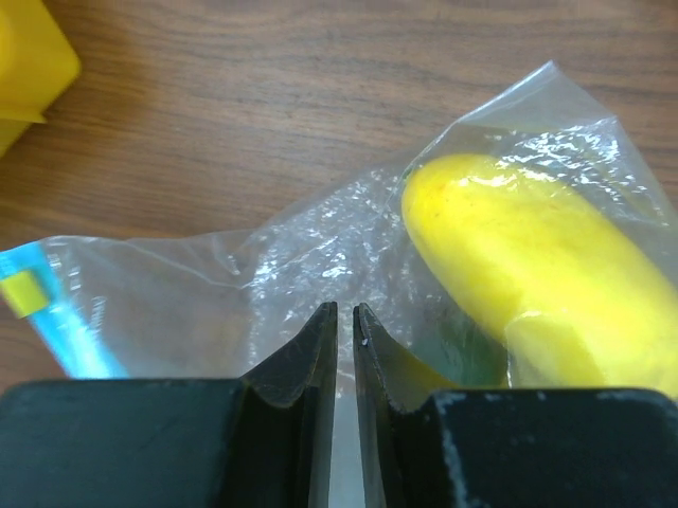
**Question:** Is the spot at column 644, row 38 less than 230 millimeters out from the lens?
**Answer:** Yep.

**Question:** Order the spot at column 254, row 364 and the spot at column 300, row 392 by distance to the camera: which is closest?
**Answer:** spot at column 300, row 392

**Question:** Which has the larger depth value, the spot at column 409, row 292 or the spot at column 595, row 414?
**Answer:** spot at column 409, row 292

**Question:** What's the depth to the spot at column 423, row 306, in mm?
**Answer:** 201

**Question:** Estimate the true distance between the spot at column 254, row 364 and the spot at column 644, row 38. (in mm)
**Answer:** 237

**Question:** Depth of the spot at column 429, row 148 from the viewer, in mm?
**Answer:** 195

